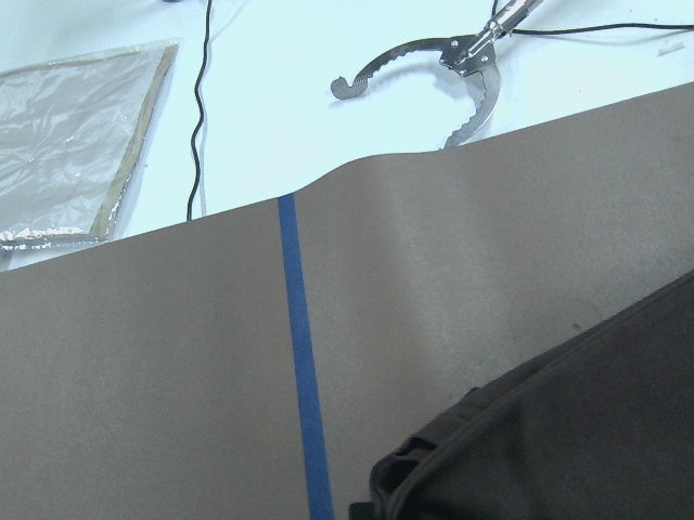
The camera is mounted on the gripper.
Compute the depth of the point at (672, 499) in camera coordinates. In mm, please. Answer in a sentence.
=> Along the camera's viewing axis, the point at (672, 499) is 176 mm out.
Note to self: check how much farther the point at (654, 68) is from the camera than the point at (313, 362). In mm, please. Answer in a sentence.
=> The extra depth of the point at (654, 68) over the point at (313, 362) is 179 mm.
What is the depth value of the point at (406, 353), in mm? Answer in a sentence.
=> Relative to the camera, the point at (406, 353) sits at a depth of 228 mm.
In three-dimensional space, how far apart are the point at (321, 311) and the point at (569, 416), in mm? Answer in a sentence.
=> The segment joining the point at (321, 311) and the point at (569, 416) has a length of 118 mm.
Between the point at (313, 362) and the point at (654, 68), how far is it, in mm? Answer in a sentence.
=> The estimated distance from the point at (313, 362) to the point at (654, 68) is 385 mm.
